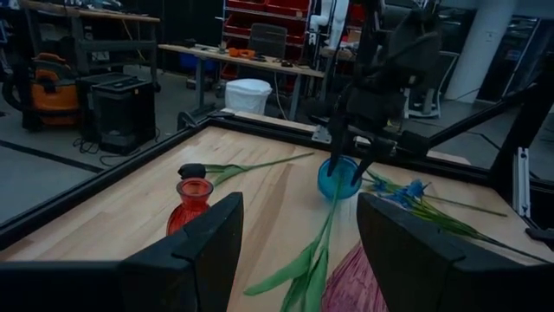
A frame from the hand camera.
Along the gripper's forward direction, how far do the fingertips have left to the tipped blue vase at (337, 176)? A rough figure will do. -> Looks like 30 centimeters.
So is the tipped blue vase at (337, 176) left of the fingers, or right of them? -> Right, judging by the image.
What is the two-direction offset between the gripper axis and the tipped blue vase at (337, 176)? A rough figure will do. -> You'd move 8 centimeters right and 12 centimeters down.
